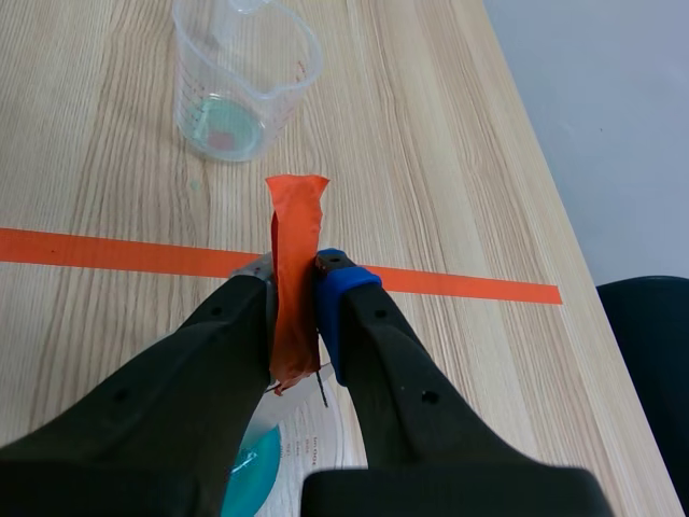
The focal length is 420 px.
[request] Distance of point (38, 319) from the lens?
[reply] Around 21.8 centimeters.
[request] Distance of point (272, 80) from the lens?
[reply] Around 33.5 centimeters.
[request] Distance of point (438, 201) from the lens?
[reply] Around 39.9 centimeters.
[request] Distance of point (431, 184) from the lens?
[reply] Around 40.5 centimeters.
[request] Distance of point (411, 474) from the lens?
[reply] Around 4.4 centimeters.
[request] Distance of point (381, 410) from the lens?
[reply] Around 7.4 centimeters.
